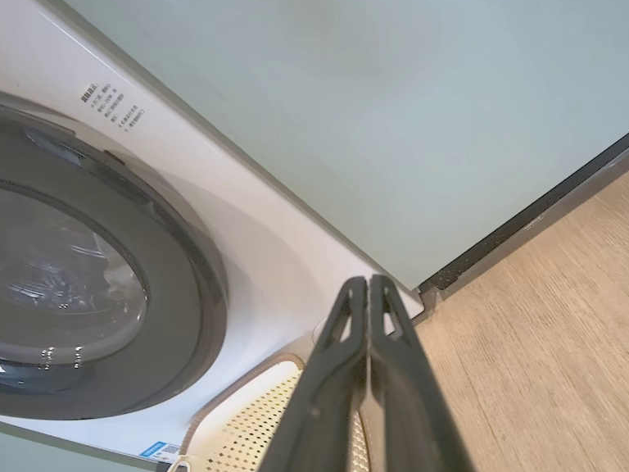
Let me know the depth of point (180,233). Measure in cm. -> 43.5 centimetres
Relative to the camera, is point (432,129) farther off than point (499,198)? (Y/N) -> N
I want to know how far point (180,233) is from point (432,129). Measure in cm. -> 28.7 centimetres
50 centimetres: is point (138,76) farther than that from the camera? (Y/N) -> N
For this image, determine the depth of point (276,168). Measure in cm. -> 43.4 centimetres
